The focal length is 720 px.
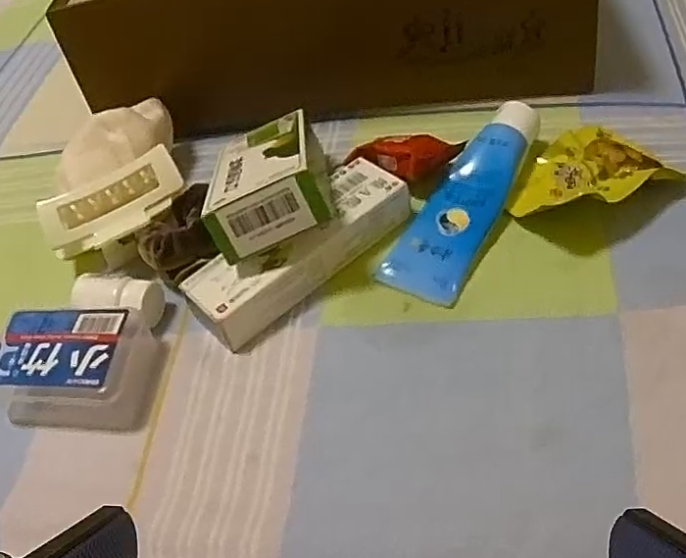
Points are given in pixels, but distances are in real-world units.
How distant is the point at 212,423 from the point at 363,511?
88 millimetres

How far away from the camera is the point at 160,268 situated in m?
0.39

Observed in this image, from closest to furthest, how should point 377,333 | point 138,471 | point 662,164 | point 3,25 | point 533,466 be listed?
point 533,466
point 138,471
point 377,333
point 662,164
point 3,25

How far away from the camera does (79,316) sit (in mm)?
362

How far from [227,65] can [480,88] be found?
0.532 feet

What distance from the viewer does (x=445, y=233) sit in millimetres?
387

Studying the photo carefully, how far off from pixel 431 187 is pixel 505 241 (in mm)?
61

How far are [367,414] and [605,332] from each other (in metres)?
0.12

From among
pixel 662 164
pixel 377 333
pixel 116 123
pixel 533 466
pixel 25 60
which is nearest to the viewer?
pixel 533 466

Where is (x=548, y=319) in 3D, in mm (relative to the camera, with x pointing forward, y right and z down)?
(346, 99, 19)

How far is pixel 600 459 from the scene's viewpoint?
0.29 meters

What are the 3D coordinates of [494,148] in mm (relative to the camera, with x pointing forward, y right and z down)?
(404, 85, -74)

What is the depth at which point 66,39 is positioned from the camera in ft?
1.43

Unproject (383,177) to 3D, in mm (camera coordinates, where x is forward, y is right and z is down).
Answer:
(396, 22, -55)

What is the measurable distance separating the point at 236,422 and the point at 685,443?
20.6cm

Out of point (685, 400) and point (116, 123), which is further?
point (116, 123)

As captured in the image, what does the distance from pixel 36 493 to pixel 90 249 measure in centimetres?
14.9

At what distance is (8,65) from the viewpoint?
63.7 centimetres

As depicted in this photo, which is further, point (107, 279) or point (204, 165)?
point (204, 165)

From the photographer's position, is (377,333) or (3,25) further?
(3,25)

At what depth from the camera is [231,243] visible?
0.35 metres

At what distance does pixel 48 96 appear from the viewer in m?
0.58

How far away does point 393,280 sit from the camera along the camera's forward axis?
377 millimetres
